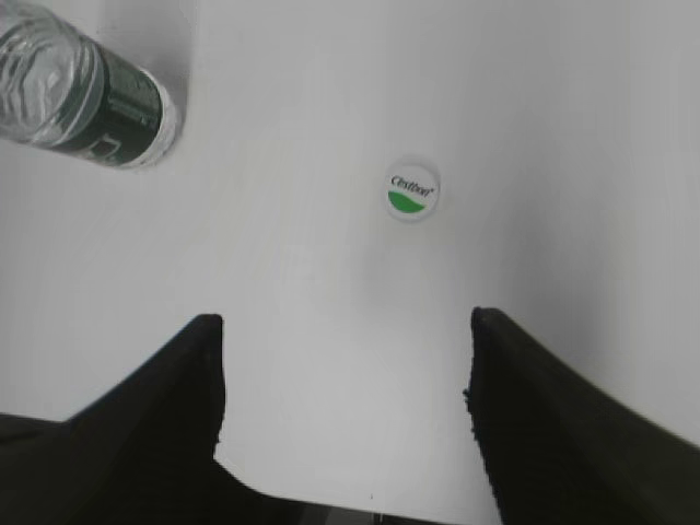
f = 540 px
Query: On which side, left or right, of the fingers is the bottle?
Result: Should be left.
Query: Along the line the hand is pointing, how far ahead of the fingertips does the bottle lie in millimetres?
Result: About 129 mm.
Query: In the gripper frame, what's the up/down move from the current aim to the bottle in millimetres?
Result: You need 34 mm up.
